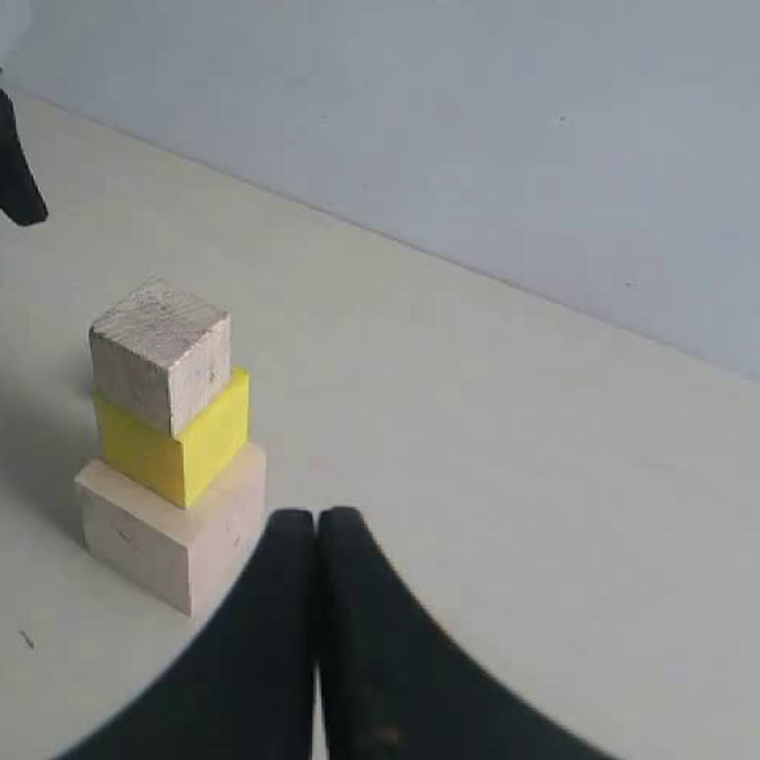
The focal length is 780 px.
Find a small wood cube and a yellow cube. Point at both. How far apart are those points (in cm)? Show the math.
Small wood cube: pixel (162, 341), depth ≈ 37.1 cm
Yellow cube: pixel (179, 466), depth ≈ 40.8 cm
Offset across the image ≈ 6.5 cm
Depth offset = 40.8 - 37.1 = 3.7 cm
Straight-line distance = √(offset across the image² + depth offset²) = √(6.5² + 3.7²) = 7.5 cm
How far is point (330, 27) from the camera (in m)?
0.68
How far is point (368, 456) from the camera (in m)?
0.57
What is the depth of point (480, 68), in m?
0.63
